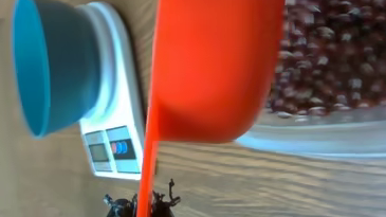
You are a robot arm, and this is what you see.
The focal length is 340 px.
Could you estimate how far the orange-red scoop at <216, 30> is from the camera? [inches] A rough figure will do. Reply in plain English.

Somewhere near 3 in.

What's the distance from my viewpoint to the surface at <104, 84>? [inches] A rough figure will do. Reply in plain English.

It's 15 in away.

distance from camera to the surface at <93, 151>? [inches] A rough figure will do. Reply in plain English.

Estimated at 18 in.

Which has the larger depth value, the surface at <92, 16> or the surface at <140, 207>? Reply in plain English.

It's the surface at <92, 16>.

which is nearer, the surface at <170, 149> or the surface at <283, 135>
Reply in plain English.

The surface at <283, 135>, I think.

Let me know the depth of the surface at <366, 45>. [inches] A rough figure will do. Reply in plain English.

6 in.

